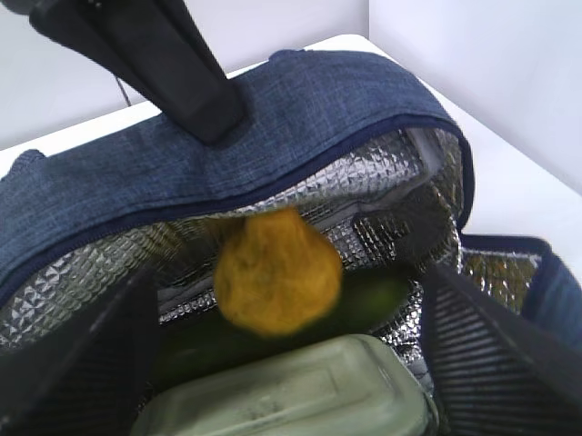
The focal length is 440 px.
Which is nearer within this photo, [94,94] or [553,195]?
[553,195]

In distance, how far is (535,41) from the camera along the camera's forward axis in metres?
0.393

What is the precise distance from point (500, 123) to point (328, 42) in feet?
1.005

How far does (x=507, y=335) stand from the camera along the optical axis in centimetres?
8.3

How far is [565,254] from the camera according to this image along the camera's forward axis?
1.123ft

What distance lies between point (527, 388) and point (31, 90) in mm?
637

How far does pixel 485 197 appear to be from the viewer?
15.62 inches

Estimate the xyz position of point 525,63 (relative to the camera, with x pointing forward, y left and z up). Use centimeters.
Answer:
(41.1, -21.2, 12.7)

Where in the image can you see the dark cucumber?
(382,295)

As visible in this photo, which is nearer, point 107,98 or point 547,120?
point 547,120

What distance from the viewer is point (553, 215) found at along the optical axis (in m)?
0.371

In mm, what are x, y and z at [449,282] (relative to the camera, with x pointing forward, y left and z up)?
(104, -36, -19)

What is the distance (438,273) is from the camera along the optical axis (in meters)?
0.109

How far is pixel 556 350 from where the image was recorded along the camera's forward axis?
7.8cm

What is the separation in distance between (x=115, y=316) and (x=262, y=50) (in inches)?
23.97

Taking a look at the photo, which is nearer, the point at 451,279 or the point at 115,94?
the point at 451,279

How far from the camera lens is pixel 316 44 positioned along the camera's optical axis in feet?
2.204

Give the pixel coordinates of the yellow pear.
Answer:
(277, 272)

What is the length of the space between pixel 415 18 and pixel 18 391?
58.2 centimetres

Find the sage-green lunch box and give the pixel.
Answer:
(291, 395)
